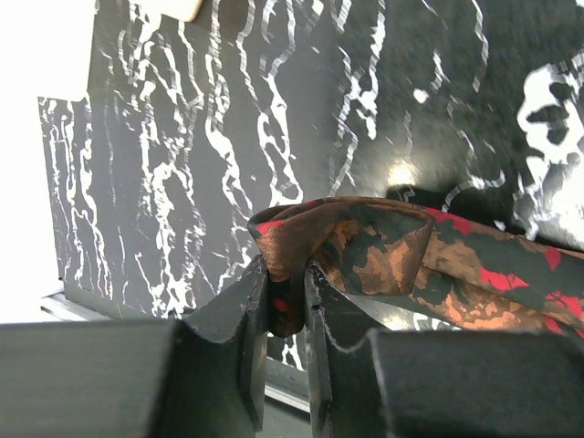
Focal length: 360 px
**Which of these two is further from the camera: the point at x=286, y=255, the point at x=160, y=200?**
point at x=160, y=200

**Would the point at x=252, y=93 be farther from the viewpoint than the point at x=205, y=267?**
no

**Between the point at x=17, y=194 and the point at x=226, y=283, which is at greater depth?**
point at x=17, y=194

